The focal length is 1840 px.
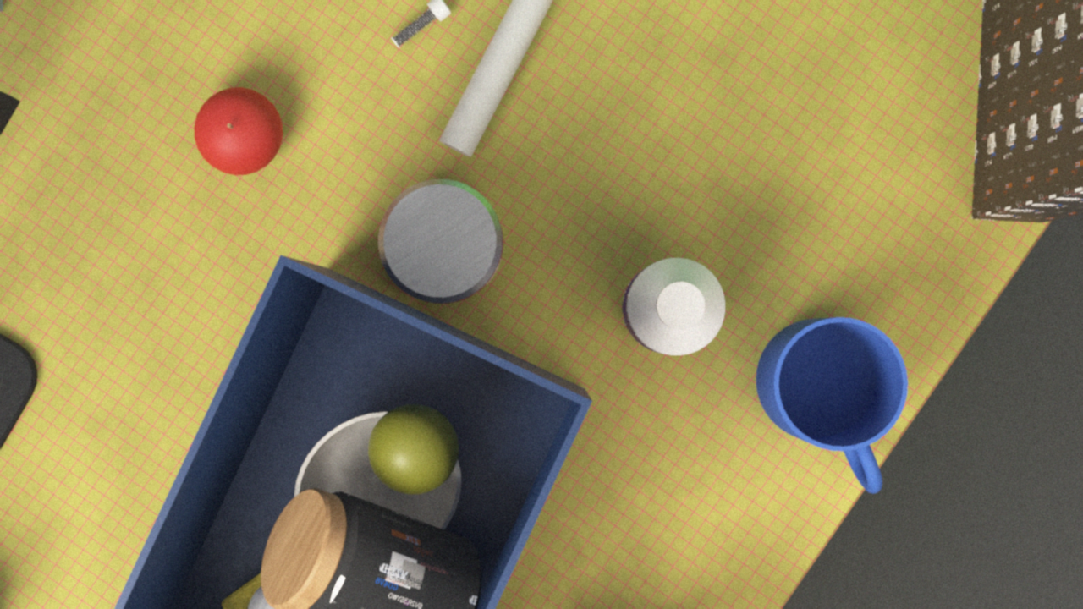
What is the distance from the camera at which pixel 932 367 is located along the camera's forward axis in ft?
4.228

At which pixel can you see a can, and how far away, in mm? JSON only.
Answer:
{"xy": [440, 241], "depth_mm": 1256}

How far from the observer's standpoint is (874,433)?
119.5 centimetres

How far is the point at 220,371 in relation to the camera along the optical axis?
50.83 inches

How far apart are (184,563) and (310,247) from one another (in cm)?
23.4

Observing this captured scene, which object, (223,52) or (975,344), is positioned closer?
(223,52)

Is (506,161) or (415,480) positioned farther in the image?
(506,161)

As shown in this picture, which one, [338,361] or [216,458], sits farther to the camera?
[338,361]

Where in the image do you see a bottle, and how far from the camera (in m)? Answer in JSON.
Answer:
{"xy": [673, 306], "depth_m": 1.154}

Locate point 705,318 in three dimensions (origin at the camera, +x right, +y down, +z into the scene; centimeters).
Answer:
(10.4, 0.9, 117.6)

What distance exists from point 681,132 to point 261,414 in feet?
1.154

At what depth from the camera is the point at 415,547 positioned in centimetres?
115.5

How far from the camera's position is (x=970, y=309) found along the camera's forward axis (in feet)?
4.229

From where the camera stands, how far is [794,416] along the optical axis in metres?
1.285

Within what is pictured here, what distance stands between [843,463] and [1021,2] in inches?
13.26

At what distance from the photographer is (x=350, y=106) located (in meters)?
1.293

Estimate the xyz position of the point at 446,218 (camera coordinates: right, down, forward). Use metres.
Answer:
(-0.065, -0.058, 1.257)

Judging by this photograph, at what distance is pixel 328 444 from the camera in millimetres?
1223

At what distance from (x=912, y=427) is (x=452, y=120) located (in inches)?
35.86
